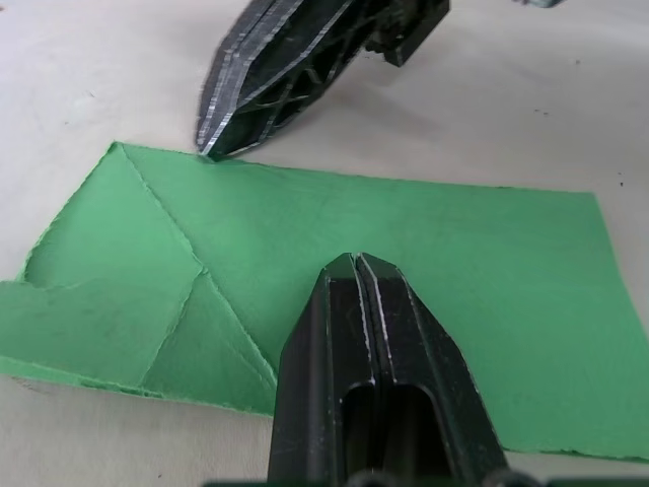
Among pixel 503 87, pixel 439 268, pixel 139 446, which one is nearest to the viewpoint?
pixel 139 446

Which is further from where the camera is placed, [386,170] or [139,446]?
[386,170]

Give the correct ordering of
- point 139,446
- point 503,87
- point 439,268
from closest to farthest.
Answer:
point 139,446, point 439,268, point 503,87

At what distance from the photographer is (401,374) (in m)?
0.06

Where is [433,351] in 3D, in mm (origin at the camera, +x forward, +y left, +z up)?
(65, -18, -18)

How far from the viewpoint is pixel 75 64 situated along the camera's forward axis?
14.1 cm

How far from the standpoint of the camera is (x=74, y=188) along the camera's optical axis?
0.357ft

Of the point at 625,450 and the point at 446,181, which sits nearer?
the point at 625,450

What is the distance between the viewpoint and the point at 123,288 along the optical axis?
0.09 m

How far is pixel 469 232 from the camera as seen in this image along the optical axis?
4.41 inches

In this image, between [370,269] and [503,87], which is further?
[503,87]

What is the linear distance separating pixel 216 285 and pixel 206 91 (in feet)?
0.18

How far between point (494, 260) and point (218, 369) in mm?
76

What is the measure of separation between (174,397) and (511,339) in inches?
3.06

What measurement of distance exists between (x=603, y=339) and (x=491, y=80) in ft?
0.35

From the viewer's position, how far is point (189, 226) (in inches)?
4.12

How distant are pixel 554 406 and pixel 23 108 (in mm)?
171

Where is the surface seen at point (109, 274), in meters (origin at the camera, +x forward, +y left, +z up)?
(0.094, 0.051, -0.008)

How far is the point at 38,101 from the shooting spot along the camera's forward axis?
0.13m

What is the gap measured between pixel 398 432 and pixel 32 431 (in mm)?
70

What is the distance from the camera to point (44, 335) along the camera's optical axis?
8.3 cm

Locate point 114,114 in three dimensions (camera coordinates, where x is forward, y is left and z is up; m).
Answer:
(0.127, 0.068, 0.041)

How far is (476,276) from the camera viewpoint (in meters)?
0.11
